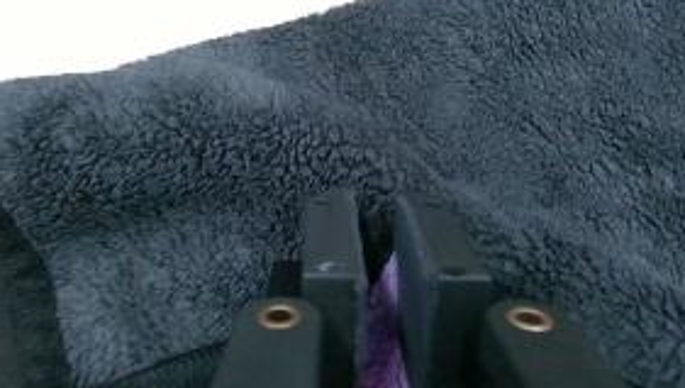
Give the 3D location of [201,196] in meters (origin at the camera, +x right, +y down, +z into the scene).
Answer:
(-0.026, 0.000, 0.095)

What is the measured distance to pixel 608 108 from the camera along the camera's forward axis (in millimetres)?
137

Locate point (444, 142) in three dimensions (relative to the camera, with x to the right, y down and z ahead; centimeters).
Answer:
(2.5, -1.3, 13.2)

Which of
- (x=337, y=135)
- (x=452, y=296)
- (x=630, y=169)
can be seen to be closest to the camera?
(x=452, y=296)

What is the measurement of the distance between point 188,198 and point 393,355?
0.148ft

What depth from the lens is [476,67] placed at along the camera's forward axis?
0.461 ft

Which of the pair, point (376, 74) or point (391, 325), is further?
point (376, 74)

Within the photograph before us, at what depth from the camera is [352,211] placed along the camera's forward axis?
0.090m

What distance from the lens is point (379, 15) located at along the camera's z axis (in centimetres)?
13.9

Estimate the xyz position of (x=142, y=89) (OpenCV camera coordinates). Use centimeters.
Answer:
(-3.6, -1.9, 9.5)

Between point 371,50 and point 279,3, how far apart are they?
0.044m

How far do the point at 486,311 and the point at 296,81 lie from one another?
68 millimetres

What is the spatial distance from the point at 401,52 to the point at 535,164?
0.044m

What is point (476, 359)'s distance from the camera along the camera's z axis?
0.072 meters

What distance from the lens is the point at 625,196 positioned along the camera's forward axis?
0.421ft

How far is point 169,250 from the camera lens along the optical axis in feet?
0.306

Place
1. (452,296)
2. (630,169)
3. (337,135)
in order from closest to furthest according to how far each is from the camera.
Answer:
(452,296) → (337,135) → (630,169)

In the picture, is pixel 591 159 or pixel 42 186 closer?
pixel 42 186

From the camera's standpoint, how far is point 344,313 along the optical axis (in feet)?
0.238

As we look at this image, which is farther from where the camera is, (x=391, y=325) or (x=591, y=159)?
(x=591, y=159)

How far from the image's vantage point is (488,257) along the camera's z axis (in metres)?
0.094

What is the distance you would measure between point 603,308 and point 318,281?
5.3 centimetres

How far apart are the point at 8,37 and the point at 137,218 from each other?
0.100m
